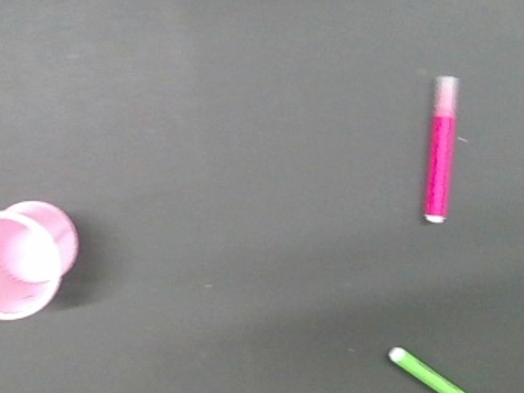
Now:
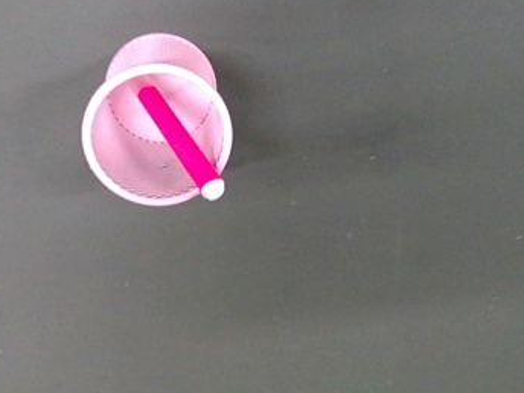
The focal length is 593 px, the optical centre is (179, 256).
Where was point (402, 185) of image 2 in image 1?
[238, 307]
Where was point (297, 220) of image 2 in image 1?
[156, 342]
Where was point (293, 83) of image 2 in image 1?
[133, 229]
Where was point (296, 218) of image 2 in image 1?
[155, 340]
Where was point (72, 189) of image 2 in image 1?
out of view
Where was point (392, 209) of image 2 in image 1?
[234, 329]
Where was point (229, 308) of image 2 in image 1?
out of view
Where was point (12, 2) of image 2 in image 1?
out of view
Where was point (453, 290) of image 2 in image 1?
out of view
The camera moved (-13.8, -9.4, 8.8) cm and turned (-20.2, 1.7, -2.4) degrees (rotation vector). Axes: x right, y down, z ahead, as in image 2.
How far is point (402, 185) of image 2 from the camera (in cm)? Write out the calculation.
In image 1: (238, 307)
Lens distortion: small
Corrected for the turn = (238, 307) rotated by (20.2, -1.7, 2.4) degrees = (224, 96)
Shift in x = 224 - 402 = -178 px
Pixels from centre = 224 - 179 = 45 px
Depth = (focal length * move right - pixels from centre * move ahead) / shift = (593 * (-13.8) - 45 * 8.8) / (-178) = (-8183.4 - 396) / (-178) = -8579.4 / (-178) = 48.2 cm
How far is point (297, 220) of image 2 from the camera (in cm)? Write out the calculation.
In image 1: (156, 342)
Lens distortion: small
Corrected for the turn = (156, 342) rotated by (20.2, -1.7, 2.4) degrees = (139, 129)
Shift in x = 139 - 297 = -158 px
Pixels from centre = 139 - 179 = -40 px
Depth = (focal length * move right - pixels from centre * move ahead) / shift = (593 * (-13.8) - (-40) * 8.8) / (-158) = (-8183.4 - (-352)) / (-158) = -7831.4 / (-158) = 49.6 cm
